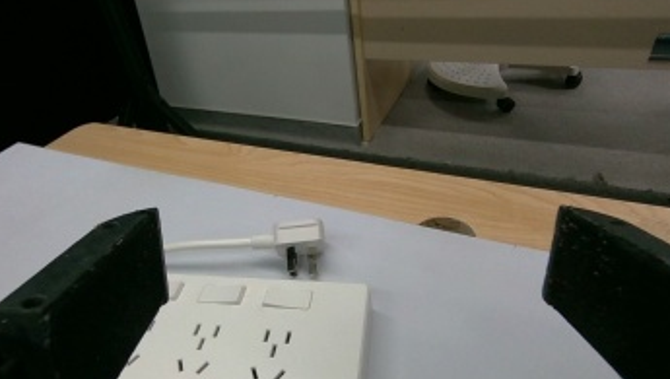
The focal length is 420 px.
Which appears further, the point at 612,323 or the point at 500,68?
the point at 500,68

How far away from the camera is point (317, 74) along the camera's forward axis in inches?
59.15

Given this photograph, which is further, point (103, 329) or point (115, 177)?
point (115, 177)

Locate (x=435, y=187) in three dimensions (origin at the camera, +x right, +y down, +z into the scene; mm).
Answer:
(94, -2, 400)

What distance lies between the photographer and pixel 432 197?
390 millimetres

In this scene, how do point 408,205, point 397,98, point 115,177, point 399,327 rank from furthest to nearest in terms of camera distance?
point 397,98 > point 115,177 > point 408,205 > point 399,327

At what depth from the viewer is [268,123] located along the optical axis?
170.3 centimetres

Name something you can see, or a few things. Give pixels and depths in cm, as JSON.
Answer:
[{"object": "strip", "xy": [241, 362], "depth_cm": 22.4}]

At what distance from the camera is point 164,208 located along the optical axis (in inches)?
15.22

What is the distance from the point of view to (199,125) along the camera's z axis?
71.32 inches

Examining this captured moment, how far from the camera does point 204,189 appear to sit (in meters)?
0.403

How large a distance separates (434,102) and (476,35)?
540 mm

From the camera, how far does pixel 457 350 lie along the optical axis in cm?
24.5

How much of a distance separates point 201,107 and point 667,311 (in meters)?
1.872

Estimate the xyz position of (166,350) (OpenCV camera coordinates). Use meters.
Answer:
(-0.097, 0.092, 0.235)

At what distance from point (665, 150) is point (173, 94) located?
182.1cm

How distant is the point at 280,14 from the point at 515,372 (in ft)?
4.594

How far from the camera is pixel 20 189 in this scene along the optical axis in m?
0.444
